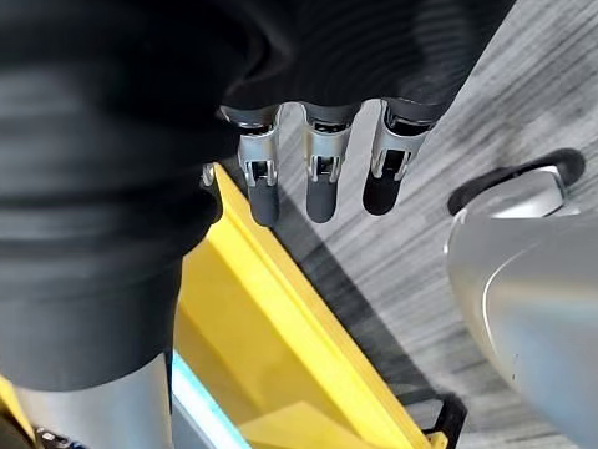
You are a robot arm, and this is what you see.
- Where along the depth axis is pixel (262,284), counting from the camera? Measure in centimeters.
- Roughly 63.1 cm from the viewpoint.
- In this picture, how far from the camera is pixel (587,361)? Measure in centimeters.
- It's 14.0 cm away.
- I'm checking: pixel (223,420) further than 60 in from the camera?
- No.
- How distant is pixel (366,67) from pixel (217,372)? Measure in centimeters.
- I get 82.5 cm.
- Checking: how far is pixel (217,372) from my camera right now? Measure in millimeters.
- Roughly 812 mm.
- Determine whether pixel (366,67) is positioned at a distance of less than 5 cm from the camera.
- No.
